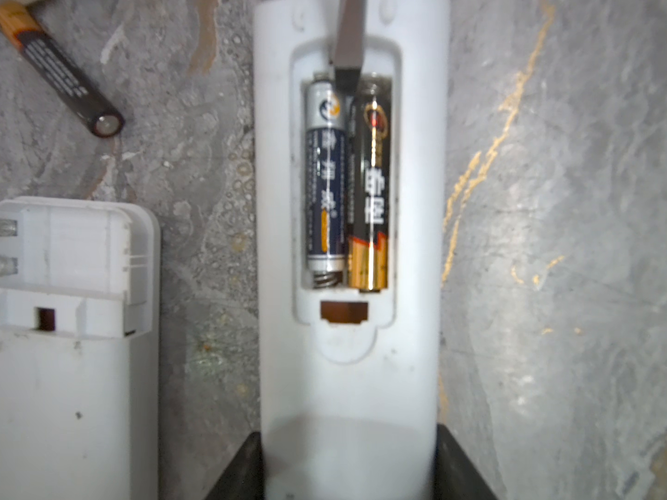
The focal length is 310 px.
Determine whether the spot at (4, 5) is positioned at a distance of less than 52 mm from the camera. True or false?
false
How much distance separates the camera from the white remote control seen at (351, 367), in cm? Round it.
about 8 cm
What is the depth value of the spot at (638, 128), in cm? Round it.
about 8 cm
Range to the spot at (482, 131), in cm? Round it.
about 9 cm
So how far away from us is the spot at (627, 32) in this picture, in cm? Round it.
about 8 cm
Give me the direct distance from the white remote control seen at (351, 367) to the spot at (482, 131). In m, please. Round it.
about 0.07 m
